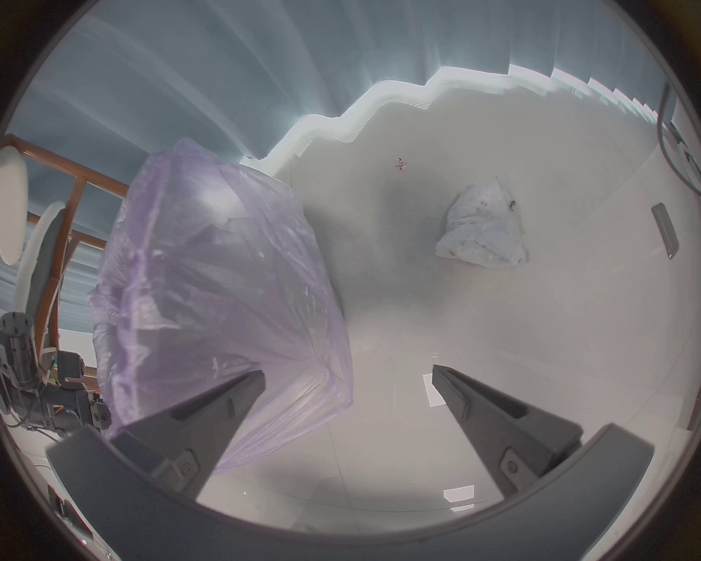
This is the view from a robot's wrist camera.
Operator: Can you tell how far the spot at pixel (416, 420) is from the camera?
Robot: 8.0 inches
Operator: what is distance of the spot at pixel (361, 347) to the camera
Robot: 10.0 inches
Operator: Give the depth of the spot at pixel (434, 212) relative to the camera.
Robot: 10.0 inches
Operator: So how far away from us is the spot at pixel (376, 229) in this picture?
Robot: 11.2 inches
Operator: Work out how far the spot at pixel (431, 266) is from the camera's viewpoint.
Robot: 9.5 inches
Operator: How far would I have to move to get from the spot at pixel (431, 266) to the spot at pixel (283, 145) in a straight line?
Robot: 20.1 inches
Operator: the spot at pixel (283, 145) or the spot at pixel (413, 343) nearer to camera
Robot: the spot at pixel (413, 343)
